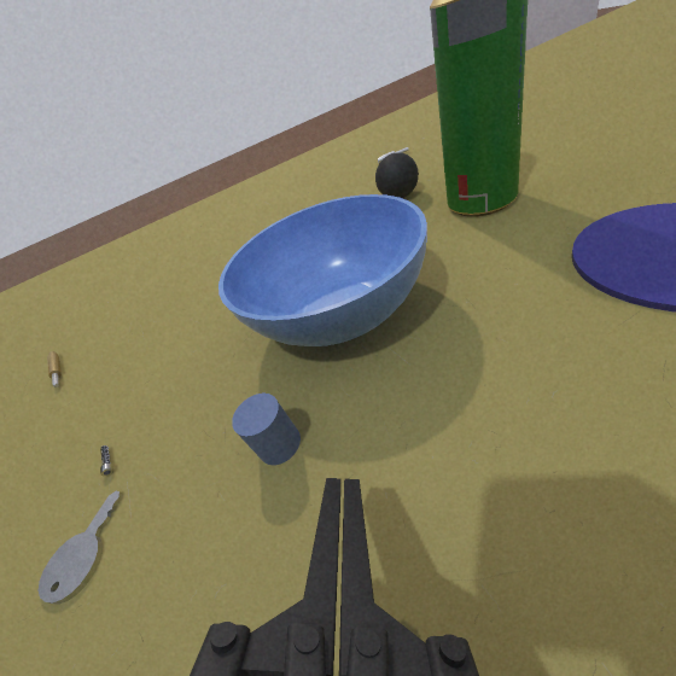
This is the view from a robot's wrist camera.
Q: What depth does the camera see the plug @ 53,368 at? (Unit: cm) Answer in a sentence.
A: The camera sees the plug @ 53,368 at a depth of 28.6 cm.
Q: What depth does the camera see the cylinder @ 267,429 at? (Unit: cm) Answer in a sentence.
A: The camera sees the cylinder @ 267,429 at a depth of 15.2 cm.
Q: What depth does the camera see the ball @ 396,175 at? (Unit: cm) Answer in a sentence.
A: The camera sees the ball @ 396,175 at a depth of 30.8 cm.
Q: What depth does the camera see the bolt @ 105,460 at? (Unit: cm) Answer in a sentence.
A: The camera sees the bolt @ 105,460 at a depth of 19.9 cm.
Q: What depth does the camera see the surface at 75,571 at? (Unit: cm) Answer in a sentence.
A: The camera sees the surface at 75,571 at a depth of 15.8 cm.
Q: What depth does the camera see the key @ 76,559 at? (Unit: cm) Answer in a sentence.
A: The camera sees the key @ 76,559 at a depth of 16.2 cm.
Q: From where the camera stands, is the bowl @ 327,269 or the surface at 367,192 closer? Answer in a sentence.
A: Checking the bowl @ 327,269 against the surface at 367,192, the one with less depth is the bowl @ 327,269.
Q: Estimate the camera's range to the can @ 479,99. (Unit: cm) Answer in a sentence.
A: Measured from the camera, the can @ 479,99 is 21.7 cm away.
